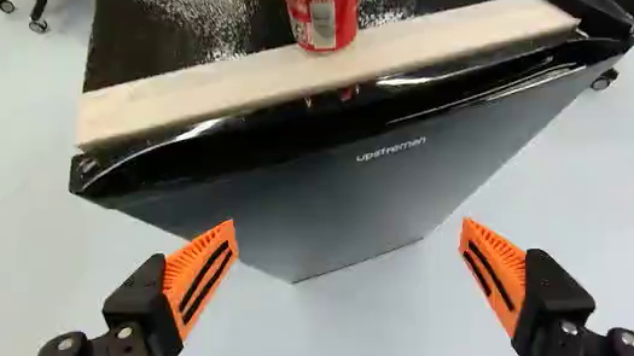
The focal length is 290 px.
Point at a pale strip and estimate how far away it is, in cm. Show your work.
Position in the image: (277, 75)
Opposite edges: (78, 122), (555, 7)
Span in pixels = √((555 − 78)² + (122 − 7)²) = 491 px
True span ≈ 41.4 cm
Depth = focal length × true span / span in pixels = 290 × 41.4 / 491 = 24.5 cm
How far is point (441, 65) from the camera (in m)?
0.242
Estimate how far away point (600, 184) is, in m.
1.060
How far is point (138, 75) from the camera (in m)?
0.225
